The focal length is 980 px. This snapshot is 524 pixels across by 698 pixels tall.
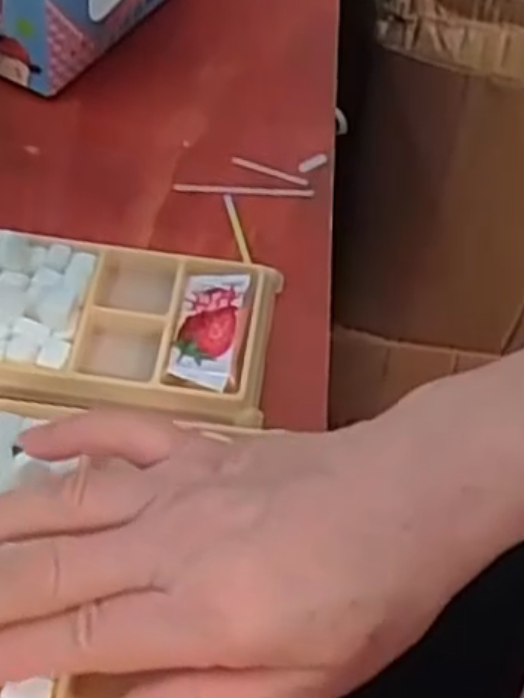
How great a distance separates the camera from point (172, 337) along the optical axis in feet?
1.29

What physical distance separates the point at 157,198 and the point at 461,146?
29.5cm

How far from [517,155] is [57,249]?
379mm

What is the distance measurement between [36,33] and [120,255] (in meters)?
0.12

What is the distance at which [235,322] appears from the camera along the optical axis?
15.39 inches

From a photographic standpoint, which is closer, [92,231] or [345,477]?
[345,477]

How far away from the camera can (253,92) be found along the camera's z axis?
493mm

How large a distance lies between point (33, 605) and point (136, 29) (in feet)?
1.08

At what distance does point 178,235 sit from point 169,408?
9.7 cm

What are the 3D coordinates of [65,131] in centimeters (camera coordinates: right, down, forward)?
(-9.5, -10.5, 46.9)

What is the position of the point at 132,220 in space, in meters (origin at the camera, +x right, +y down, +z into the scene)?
(-0.058, -0.058, 0.439)

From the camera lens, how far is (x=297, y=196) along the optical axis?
1.496 feet

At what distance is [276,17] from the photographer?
529 millimetres

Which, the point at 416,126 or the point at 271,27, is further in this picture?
the point at 416,126

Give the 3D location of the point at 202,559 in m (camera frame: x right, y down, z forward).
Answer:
(-0.017, 0.061, 0.282)

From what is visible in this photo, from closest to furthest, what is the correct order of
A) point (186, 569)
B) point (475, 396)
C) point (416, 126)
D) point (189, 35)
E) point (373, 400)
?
1. point (186, 569)
2. point (475, 396)
3. point (189, 35)
4. point (416, 126)
5. point (373, 400)

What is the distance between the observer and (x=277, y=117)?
48.2cm

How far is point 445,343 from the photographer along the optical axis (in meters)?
0.88

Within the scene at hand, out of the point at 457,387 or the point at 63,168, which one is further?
the point at 63,168

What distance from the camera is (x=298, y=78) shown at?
1.655 feet

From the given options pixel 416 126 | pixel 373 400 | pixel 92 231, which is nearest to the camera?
pixel 92 231

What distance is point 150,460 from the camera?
31.9 cm
